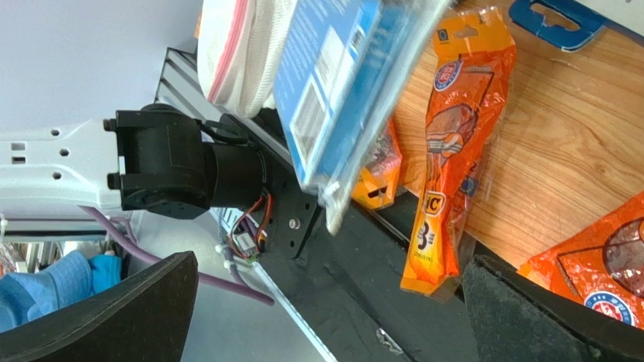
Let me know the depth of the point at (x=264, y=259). Looks like 18.8 in.
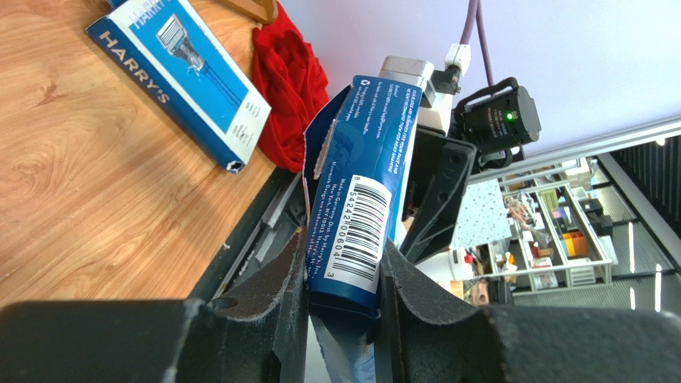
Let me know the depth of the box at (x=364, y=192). Looks like 5.1 in.
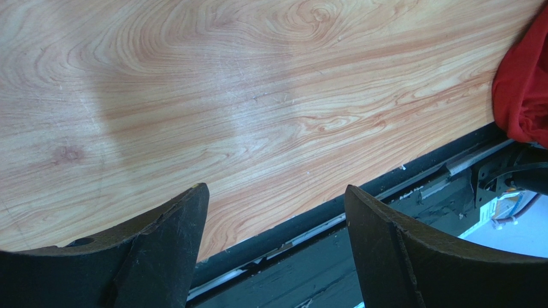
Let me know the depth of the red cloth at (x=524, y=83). Looks like 12.7 in.
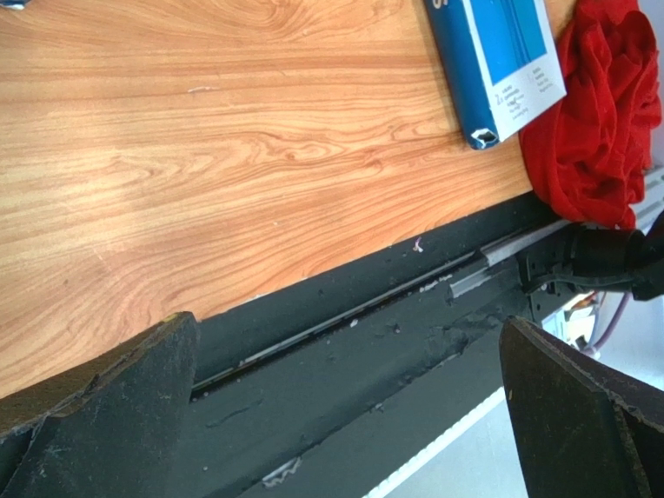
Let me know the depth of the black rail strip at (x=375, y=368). Looks like 15.2 in.
